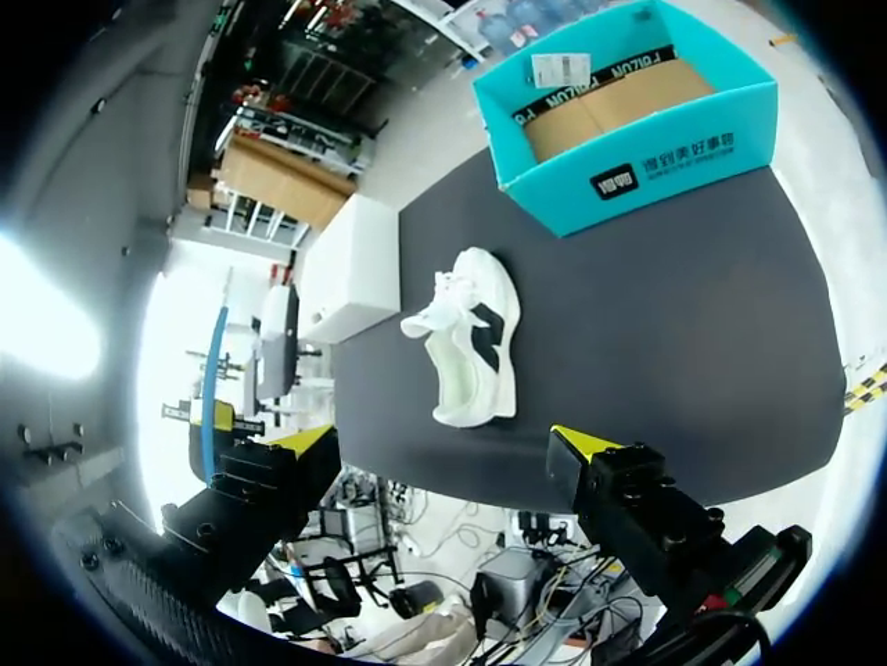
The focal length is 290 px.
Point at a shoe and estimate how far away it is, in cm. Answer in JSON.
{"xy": [464, 342], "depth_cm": 40.0}
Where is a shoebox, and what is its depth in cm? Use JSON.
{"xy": [652, 151], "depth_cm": 22.0}
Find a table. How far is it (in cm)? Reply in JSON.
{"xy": [667, 321], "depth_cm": 28.9}
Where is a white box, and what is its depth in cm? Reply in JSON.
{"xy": [352, 264], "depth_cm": 61.9}
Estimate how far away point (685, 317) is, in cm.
27.1
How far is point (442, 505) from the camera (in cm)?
148.3
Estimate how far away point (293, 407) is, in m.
3.34
